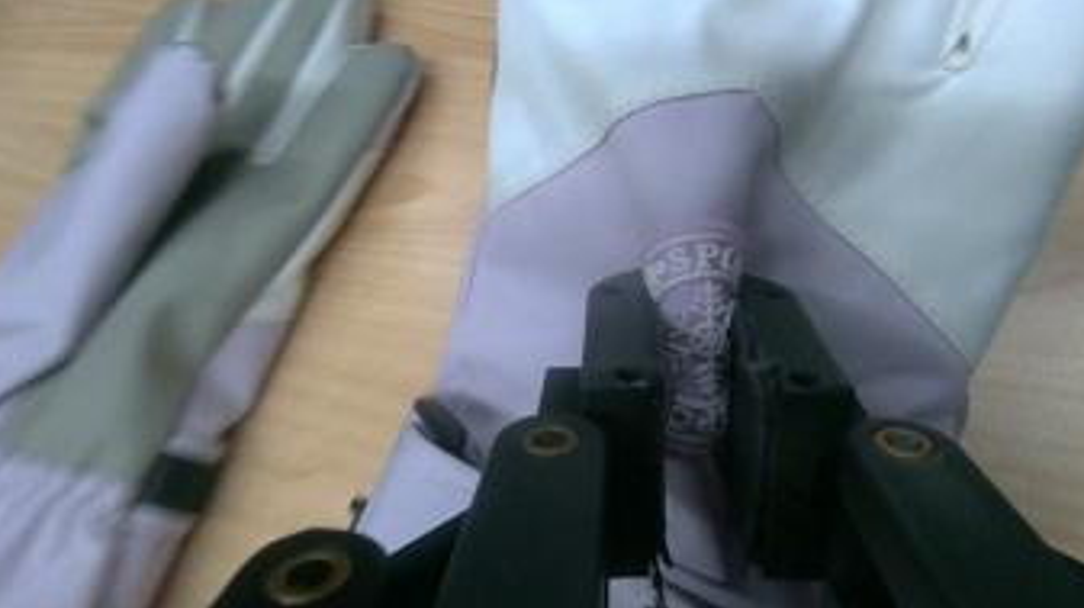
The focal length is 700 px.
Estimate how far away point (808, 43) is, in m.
0.098
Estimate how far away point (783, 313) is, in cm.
9.0
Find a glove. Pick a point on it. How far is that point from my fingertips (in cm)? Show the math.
Where the fingertips would meet: pixel (671, 342), depth ≈ 11.2 cm
Glove: pixel (107, 349), depth ≈ 19.1 cm
Forward = object depth − fingertip depth = 19.1 − 11.2 = 7.9 cm
Right of the fingertips ≈ -14.9 cm
Down from the fingertips ≈ 0.7 cm
Distance = √(forward² + right² + down²) = √(7.9² + (-14.9)² + 0.7²) = 16.9 cm
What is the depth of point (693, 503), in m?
0.090
